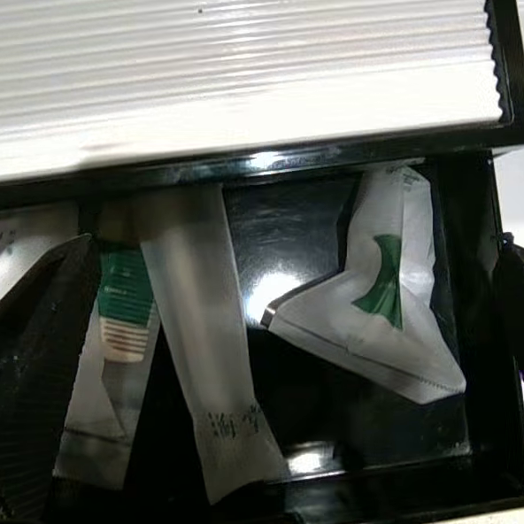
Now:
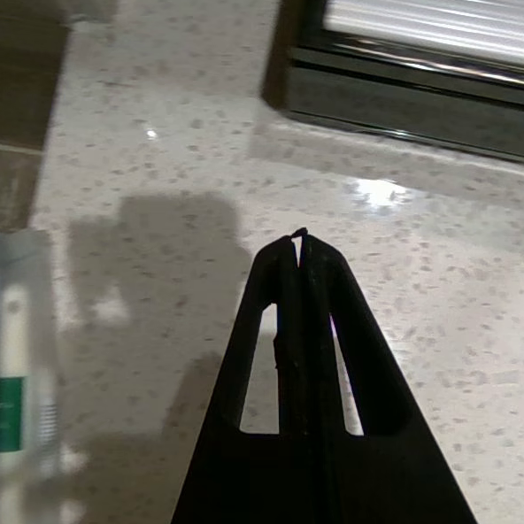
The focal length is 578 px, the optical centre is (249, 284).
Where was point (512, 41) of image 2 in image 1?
[45, 148]
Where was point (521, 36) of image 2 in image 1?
[52, 140]
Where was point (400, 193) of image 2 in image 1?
hidden
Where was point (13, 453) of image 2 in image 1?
out of view
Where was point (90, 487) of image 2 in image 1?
out of view
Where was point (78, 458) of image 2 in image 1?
out of view
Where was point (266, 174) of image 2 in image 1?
out of view
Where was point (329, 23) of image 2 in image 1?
out of view
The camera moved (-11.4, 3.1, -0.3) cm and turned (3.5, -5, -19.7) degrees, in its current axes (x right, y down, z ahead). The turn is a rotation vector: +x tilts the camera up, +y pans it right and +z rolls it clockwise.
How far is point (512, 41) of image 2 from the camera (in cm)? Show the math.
In image 1: (45, 148)
Lens distortion: small
With the camera's turn undone = (45, 148) rotated by (-3.5, 5, 19.7) degrees = (151, 137)
Parallax in x = 151 − 512 = -361 px
Pixels from centre = 151 − 249 = -98 px
Depth = (focal length × move right − pixels from centre × move ahead) / parallax = (578 × (-11.4) − (-98) × (-0.3)) / (-361) = (-6589.2 − 29.4) / (-361) = -6618.6 / (-361) = 18.3 cm
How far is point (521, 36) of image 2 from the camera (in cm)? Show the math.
In image 1: (52, 140)
Lens distortion: small
With the camera's turn undone = (52, 140) rotated by (-3.5, 5, 19.7) degrees = (160, 132)
Parallax in x = 160 − 521 = -361 px
Pixels from centre = 160 − 249 = -89 px
Depth = (focal length × move right − pixels from centre × move ahead) / parallax = (578 × (-11.4) − (-89) × (-0.3)) / (-361) = (-6589.2 − 26.7) / (-361) = -6615.9 / (-361) = 18.3 cm
